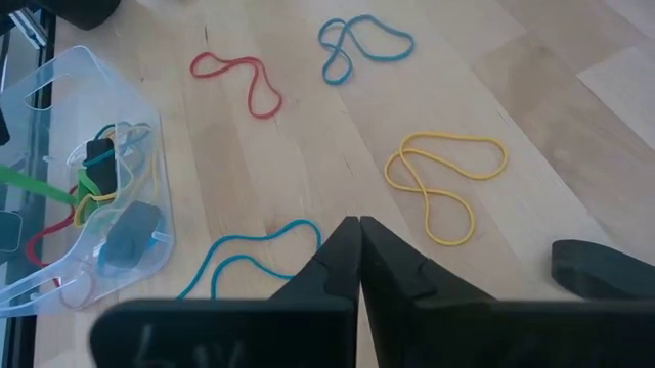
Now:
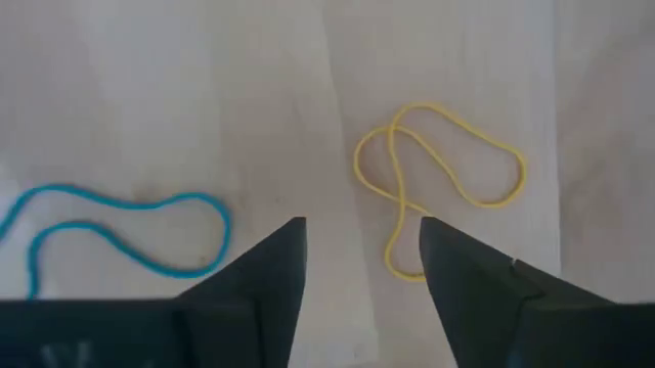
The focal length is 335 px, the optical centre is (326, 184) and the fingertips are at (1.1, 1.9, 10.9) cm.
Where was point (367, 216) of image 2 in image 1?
[403, 206]
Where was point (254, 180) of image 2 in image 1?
[329, 204]
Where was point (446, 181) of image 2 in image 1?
[450, 170]
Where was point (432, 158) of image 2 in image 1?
[434, 160]
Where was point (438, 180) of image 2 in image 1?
[443, 171]
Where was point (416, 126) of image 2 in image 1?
[417, 146]
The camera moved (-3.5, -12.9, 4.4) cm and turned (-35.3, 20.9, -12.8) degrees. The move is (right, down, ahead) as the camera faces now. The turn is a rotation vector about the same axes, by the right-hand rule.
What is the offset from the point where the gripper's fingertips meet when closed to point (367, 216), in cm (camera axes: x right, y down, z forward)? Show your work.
Same point in image 1: (403, 206)
Lens distortion: small
Corrected for the turn = (403, 206) rotated by (35.3, -20.9, 12.8) degrees = (297, -15)
Parallax in y = -15 − 216 = -231 px
Pixels from centre = -15 − 184 = -199 px
Depth = (focal length × move down − pixels from centre × move ahead) ÷ parallax = (335 × (-12.9) − (-199) × 4.4) ÷ (-231) = (-4321.5 − (-875.6)) ÷ (-231) = -3445.9 ÷ (-231) = 14.9 cm
Right of the camera = (x − centre x) × depth ÷ focal length = (367 − 326) × 14.9 ÷ 335 = 1.8 cm
Down from the camera = (y − centre y) × depth ÷ focal length = (216 − 184) × 14.9 ÷ 335 = 1.4 cm
From the fingertips = (right, down, depth) − fingertips = (1.8, 1.4, 14.9) − (1.1, 1.9, 10.9) = (0.7, -0.5, 4.0) cm
If I closed now, would that point be between the fingertips? no
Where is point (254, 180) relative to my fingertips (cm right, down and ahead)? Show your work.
Same point in image 1: (329, 204)
Lens distortion: small
Corrected for the turn = (329, 204) rotated by (35.3, -20.9, 12.8) degrees = (209, -49)
Parallax in y = -49 − 180 = -229 px
Pixels from centre = -49 − 184 = -233 px
Depth = (focal length × move down − pixels from centre × move ahead) ÷ parallax = (335 × (-12.9) − (-233) × 4.4) ÷ (-229) = (-4321.5 − (-1025.2)) ÷ (-229) = -3296.3 ÷ (-229) = 14.4 cm
Right of the camera = (x − centre x) × depth ÷ focal length = (254 − 326) × 14.4 ÷ 335 = -3.1 cm
Down from the camera = (y − centre y) × depth ÷ focal length = (180 − 184) × 14.4 ÷ 335 = -0.2 cm
From the fingertips = (right, down, depth) − fingertips = (-3.1, -0.2, 14.4) − (1.1, 1.9, 10.9) = (-4.2, -2.1, 3.5) cm
If I closed now, would that point be between the fingertips? no
